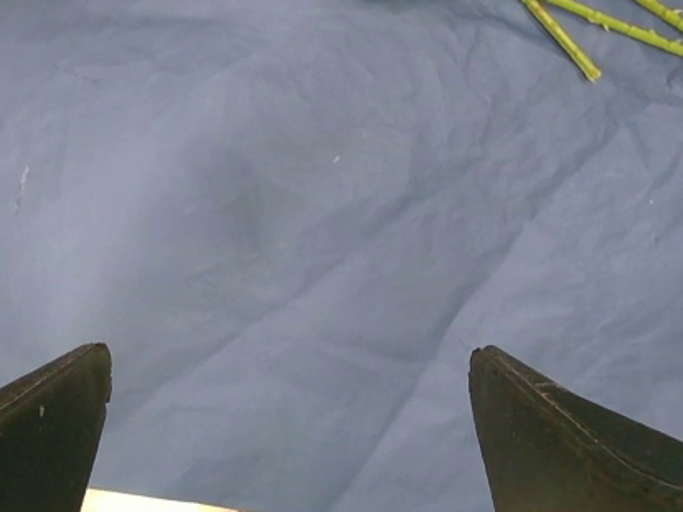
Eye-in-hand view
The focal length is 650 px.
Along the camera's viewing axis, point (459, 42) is 319 millimetres out.
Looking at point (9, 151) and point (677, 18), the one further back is point (677, 18).
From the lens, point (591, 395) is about 354 millimetres away.
